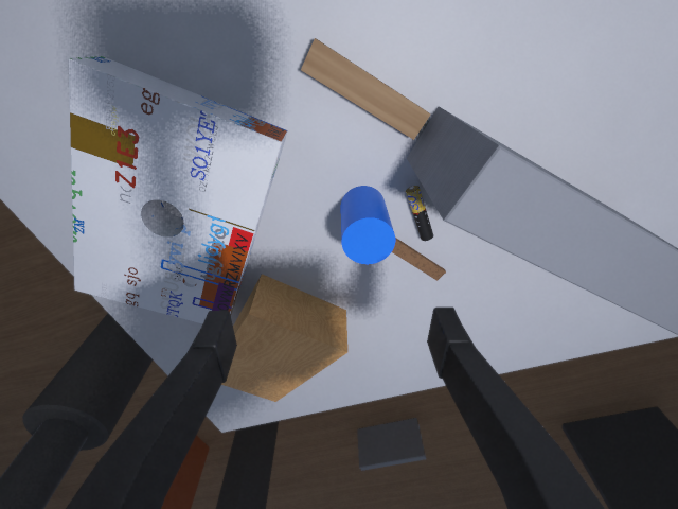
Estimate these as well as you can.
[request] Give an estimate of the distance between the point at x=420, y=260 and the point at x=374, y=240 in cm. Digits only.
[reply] 8.2
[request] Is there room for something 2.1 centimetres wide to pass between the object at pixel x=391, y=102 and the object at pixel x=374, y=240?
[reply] yep
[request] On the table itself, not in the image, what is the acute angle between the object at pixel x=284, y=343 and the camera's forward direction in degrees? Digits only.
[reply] 30
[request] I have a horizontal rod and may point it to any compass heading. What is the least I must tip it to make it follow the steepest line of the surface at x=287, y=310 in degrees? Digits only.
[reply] 90
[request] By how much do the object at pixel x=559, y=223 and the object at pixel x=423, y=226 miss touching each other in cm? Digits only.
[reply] 1.2
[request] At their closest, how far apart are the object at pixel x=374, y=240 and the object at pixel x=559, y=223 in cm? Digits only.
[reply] 3.0
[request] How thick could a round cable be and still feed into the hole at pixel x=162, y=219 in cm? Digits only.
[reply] 2.8
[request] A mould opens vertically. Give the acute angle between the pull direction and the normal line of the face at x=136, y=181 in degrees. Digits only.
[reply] 0
